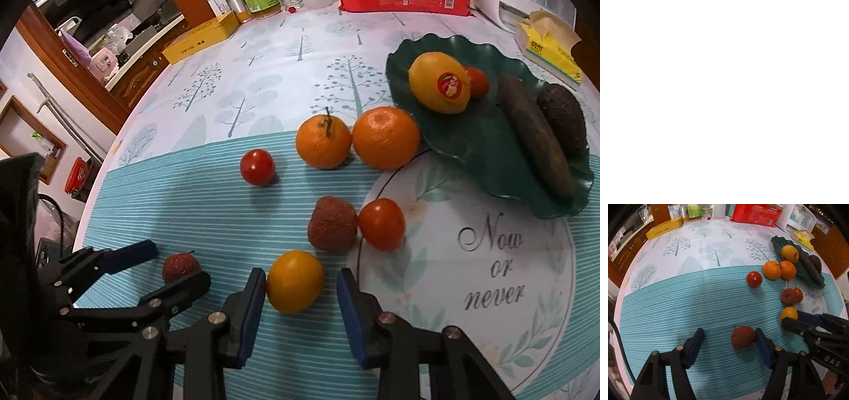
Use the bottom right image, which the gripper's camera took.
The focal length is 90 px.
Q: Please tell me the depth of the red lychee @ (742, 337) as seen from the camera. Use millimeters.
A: Looks like 103 mm.
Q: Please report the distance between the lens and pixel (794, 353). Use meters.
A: 0.064 m or so.
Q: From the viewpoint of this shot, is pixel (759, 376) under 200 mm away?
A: Yep.
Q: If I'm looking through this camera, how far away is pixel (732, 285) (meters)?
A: I'd say 0.158 m.
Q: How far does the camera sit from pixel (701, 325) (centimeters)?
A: 12.9 cm.
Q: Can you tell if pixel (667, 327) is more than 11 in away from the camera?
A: Nope.
